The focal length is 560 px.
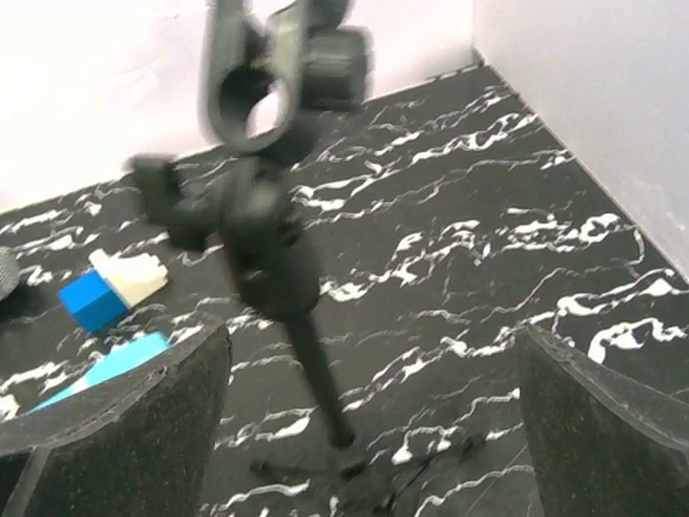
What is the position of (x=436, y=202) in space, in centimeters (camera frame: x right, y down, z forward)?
(8.9, -5.3, 53.6)

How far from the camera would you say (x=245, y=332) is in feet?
1.551

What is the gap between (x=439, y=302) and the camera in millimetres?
465

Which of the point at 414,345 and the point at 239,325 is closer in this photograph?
the point at 414,345

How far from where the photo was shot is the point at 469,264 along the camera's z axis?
486 mm

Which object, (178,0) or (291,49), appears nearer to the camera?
(291,49)

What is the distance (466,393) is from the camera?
1.349 ft

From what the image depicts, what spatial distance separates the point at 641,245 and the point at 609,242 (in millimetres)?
26

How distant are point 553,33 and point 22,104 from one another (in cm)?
53.7

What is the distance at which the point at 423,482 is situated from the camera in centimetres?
37.6

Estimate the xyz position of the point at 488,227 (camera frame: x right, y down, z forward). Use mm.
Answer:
(133, -29, 508)

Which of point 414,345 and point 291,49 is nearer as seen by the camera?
point 291,49

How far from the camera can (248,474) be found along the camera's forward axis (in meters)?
0.397

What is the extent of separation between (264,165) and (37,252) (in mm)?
524

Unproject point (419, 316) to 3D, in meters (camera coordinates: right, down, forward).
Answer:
(0.062, 0.048, 0.459)

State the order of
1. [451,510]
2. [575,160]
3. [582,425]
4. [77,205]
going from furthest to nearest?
1. [77,205]
2. [575,160]
3. [451,510]
4. [582,425]

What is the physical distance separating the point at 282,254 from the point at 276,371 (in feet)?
1.090

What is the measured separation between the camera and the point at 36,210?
60.4 cm

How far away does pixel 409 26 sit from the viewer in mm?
657

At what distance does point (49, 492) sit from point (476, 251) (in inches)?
17.86

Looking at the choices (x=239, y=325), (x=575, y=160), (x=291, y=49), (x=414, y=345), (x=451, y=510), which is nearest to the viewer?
(x=291, y=49)

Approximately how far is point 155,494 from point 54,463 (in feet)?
0.116

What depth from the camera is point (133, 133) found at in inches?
25.30
